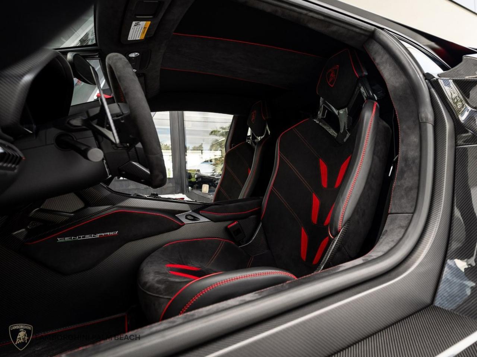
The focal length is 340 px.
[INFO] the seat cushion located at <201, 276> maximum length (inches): 16.8
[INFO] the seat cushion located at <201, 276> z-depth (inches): 39.7
